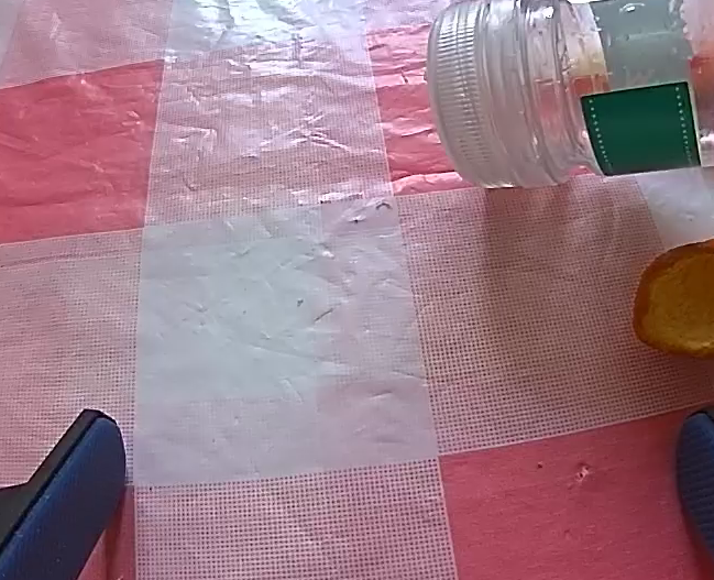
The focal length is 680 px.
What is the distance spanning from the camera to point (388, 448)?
116 millimetres

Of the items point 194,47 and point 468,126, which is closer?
point 468,126

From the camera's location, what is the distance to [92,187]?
149 millimetres

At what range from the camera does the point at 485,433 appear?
0.12m

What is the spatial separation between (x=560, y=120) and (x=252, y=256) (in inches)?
2.60

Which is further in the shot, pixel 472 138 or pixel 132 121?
pixel 132 121

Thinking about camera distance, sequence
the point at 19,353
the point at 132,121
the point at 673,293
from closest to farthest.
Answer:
the point at 673,293 → the point at 19,353 → the point at 132,121

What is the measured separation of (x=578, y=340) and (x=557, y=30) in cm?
5.7

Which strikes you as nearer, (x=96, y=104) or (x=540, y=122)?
(x=540, y=122)

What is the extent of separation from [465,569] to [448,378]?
0.04 metres

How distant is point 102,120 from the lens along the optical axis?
0.524ft

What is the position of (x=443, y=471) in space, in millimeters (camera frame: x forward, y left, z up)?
(113, -15, -31)

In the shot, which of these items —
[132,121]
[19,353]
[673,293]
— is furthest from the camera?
[132,121]

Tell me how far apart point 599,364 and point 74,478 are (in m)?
0.09

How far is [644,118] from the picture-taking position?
0.10 m

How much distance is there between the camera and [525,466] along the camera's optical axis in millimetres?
112

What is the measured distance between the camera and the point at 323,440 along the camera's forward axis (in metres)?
0.12

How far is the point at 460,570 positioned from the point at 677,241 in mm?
80

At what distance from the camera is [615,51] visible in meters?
0.10

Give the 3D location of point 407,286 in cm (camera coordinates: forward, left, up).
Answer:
(13.1, -1.0, 0.1)

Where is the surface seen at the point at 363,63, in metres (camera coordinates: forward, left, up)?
(0.163, -0.001, 0.056)

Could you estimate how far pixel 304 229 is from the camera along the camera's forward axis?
0.14 m

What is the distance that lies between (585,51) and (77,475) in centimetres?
10.7
